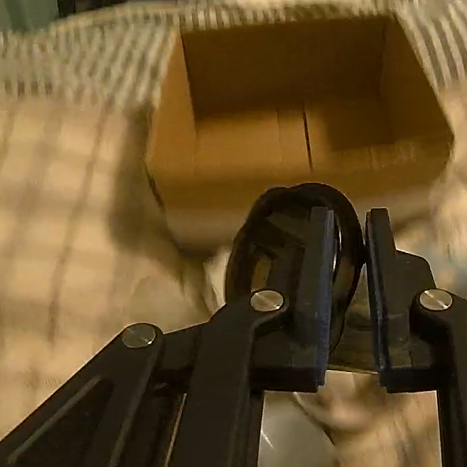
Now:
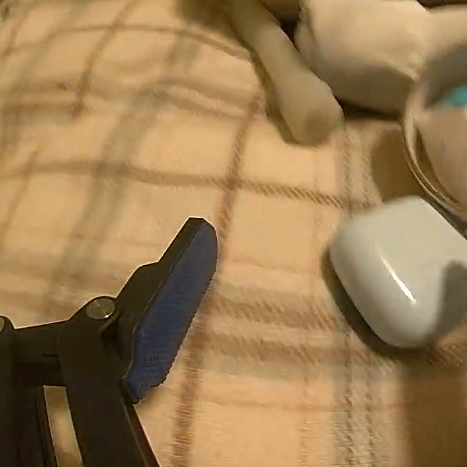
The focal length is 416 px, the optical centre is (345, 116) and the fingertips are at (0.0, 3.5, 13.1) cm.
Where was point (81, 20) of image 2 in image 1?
[32, 235]
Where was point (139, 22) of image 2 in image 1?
[82, 247]
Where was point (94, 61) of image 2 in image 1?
[56, 286]
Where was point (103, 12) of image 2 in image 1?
[49, 232]
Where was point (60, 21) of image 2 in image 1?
[13, 229]
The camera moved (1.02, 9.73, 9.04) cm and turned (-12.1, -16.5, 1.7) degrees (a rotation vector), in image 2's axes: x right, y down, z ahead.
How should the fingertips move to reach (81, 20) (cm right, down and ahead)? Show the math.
In image 1: (32, 235)
Lens distortion: too large to triangulate
Depth ~ 21.2 cm
Right of the camera ~ -16.2 cm
Down from the camera ~ -5.9 cm
From the fingertips = (right, down, depth) - fingertips = (-16.2, -5.9, 21.2) - (0.0, 3.5, 13.1) = (-16.2, -9.4, 8.1) cm
Between the fingers? no
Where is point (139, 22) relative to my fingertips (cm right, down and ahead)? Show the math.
In image 1: (82, 247)
Lens distortion: too large to triangulate
Depth ~ 21.2 cm
Right of the camera ~ -11.7 cm
Down from the camera ~ -5.3 cm
From the fingertips = (right, down, depth) - fingertips = (-11.7, -5.3, 21.2) - (0.0, 3.5, 13.1) = (-11.7, -8.8, 8.1) cm
Between the fingers? no
